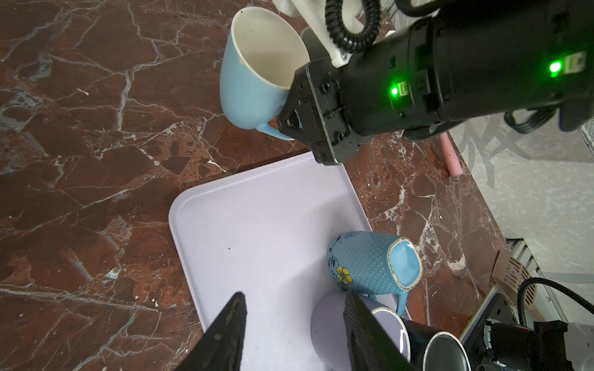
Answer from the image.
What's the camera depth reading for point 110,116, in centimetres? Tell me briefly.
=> Somewhere near 25.2cm.
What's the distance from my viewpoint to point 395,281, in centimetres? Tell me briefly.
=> I'd estimate 22.6cm.
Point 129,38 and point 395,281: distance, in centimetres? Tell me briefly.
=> My estimate is 44.7cm.
